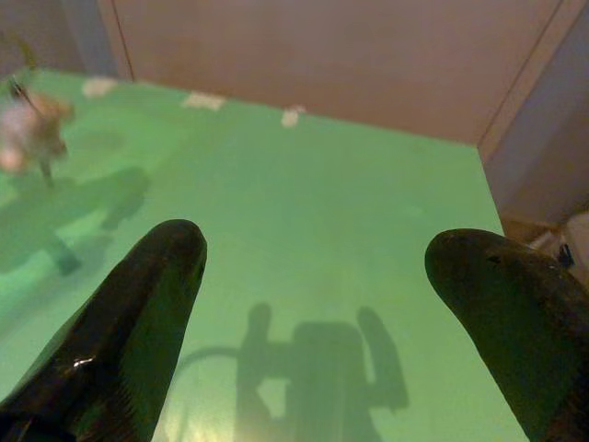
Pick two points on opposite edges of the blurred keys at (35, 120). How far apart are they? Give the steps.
Real size ≈ 5.4 cm
Endpoints: (25, 169), (41, 94)
Size in the image = sqrt((41 - 25)^2 + (169 - 94)^2) = 77 px
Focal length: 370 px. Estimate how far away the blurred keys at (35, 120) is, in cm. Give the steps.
Distance from the camera = focal length * real size / size in the image = 370 * 5.4 / 77 = 25.9 cm
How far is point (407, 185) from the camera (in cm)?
40.7
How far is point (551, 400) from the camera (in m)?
0.07
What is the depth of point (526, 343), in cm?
6.9
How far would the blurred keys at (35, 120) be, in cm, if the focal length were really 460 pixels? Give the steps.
Distance from the camera = focal length * real size / size in the image = 460 * 5.4 / 77 = 32.3 cm
